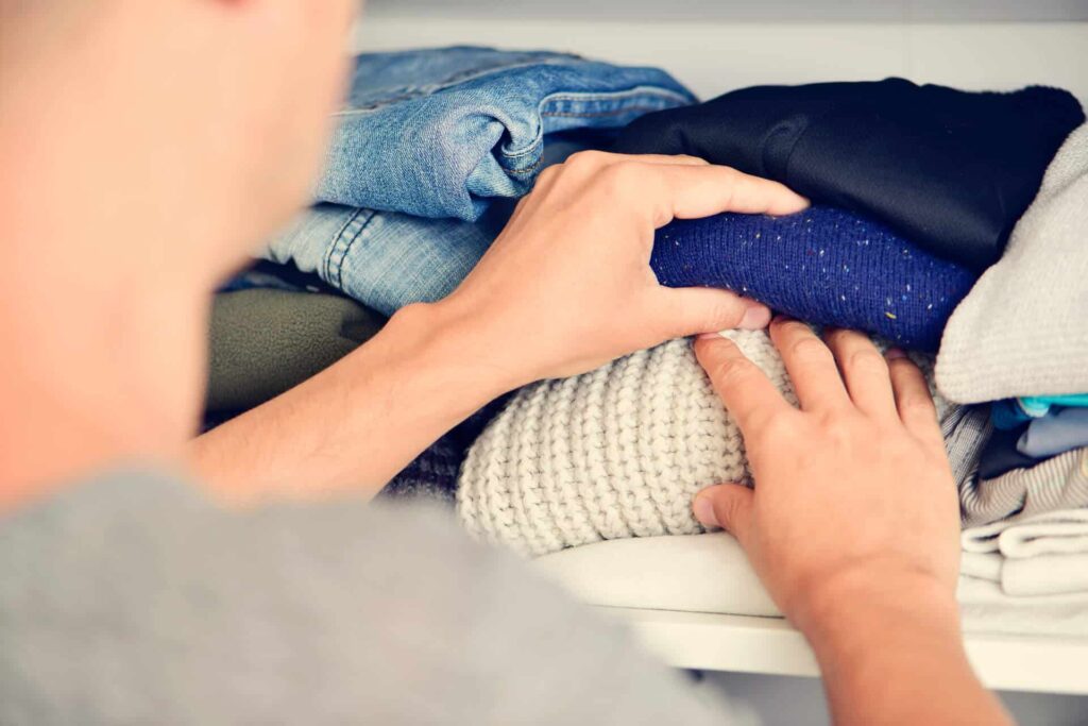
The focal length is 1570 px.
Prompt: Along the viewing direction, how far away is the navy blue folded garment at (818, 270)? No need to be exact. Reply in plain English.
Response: The navy blue folded garment at (818, 270) is at a depth of 94 centimetres.

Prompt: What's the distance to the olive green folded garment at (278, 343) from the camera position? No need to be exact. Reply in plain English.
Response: Measured from the camera, the olive green folded garment at (278, 343) is 108 centimetres away.

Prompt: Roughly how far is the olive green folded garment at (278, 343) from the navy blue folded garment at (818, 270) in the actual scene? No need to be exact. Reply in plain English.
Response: The distance of the olive green folded garment at (278, 343) from the navy blue folded garment at (818, 270) is about 37 centimetres.

